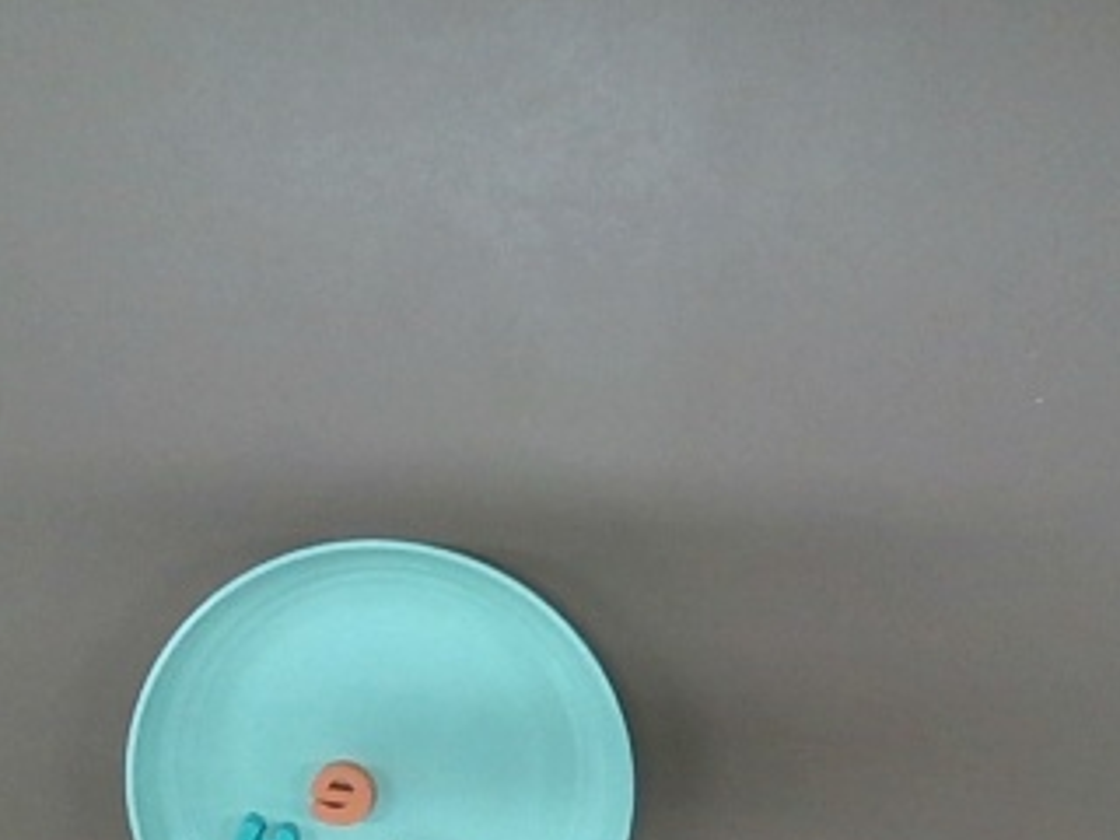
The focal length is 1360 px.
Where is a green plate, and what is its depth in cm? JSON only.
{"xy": [400, 659], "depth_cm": 54.0}
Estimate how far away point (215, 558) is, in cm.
53.8
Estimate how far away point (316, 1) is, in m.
0.506
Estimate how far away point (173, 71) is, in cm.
51.0
